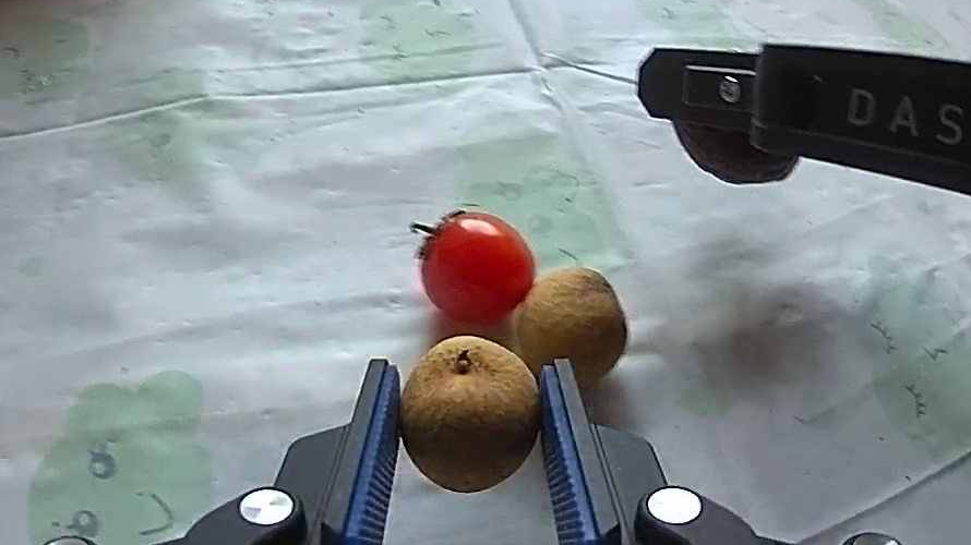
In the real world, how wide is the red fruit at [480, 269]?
0.026 m
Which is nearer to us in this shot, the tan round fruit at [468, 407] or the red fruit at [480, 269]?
The tan round fruit
